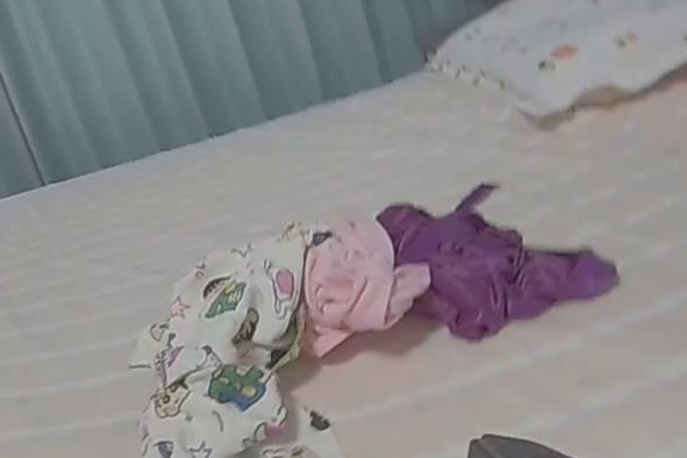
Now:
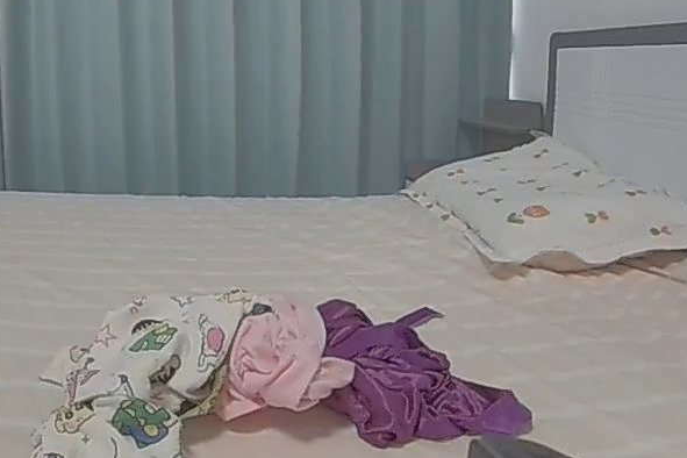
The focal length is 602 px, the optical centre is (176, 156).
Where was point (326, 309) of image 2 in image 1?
[385, 218]
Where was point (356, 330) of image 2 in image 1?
[420, 230]
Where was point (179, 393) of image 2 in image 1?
[266, 345]
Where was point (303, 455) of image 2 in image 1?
[404, 369]
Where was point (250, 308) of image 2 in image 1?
[310, 240]
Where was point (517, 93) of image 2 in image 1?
out of view
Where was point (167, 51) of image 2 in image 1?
[155, 1]
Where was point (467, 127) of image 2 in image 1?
out of view
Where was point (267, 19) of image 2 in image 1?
out of view
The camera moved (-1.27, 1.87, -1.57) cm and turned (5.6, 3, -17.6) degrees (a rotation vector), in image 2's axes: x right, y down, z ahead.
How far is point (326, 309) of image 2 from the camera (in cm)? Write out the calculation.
Same point in image 1: (385, 218)
Lens distortion: too large to triangulate
Depth by eye ≈ 65.6 cm
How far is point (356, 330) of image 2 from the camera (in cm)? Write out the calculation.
Same point in image 1: (420, 230)
Lens distortion: too large to triangulate
Depth by eye ≈ 64.3 cm
